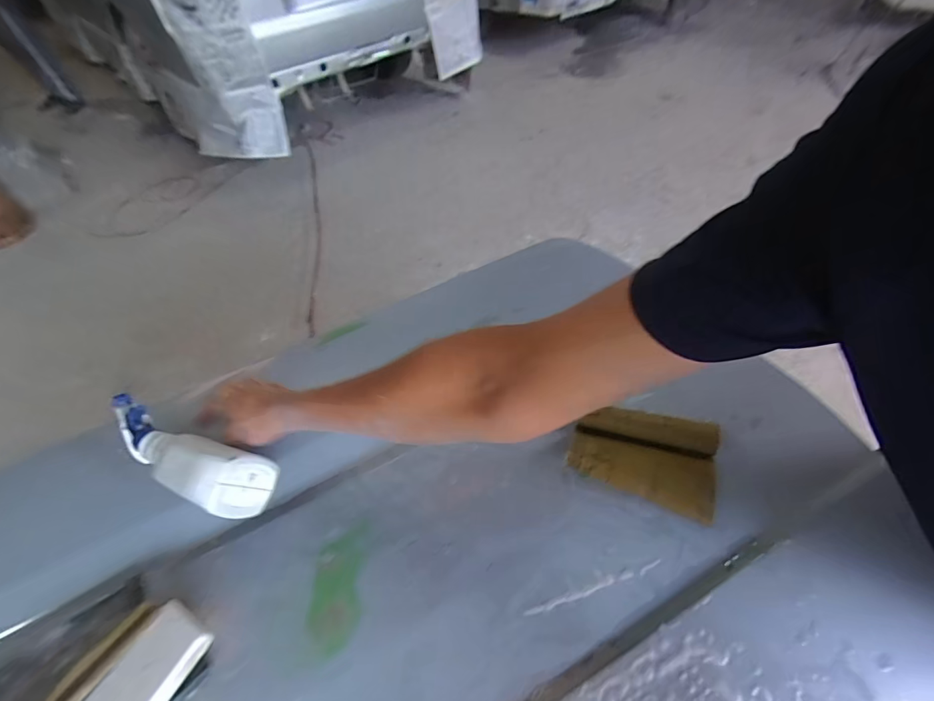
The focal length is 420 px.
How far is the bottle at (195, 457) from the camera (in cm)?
46.2
